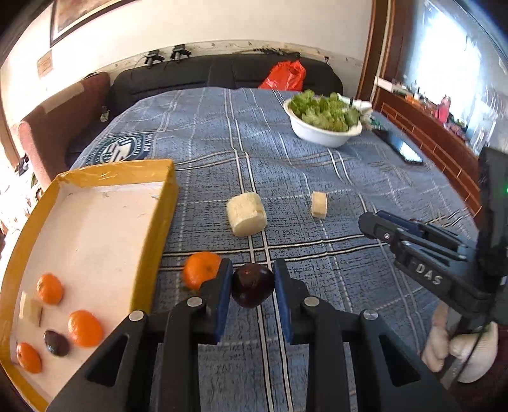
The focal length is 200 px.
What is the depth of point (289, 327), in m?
0.067
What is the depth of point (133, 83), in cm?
101.4
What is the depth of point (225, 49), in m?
1.136
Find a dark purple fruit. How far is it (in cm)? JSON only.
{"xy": [253, 285], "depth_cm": 10.6}
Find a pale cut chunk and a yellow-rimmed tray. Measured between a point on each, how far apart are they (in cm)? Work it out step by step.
Pale cut chunk: at (246, 210), depth ~ 18.0 cm
Yellow-rimmed tray: at (97, 228), depth ~ 18.4 cm
Gap in the image plane ~ 18.6 cm
Depth gap = 18.4 - 18.0 = 0.4 cm
Distance = sqrt(gap in the image plane**2 + depth gap**2) = sqrt(18.6**2 + 0.4**2) = 18.6 cm
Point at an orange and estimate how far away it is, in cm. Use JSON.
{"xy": [202, 265], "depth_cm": 14.0}
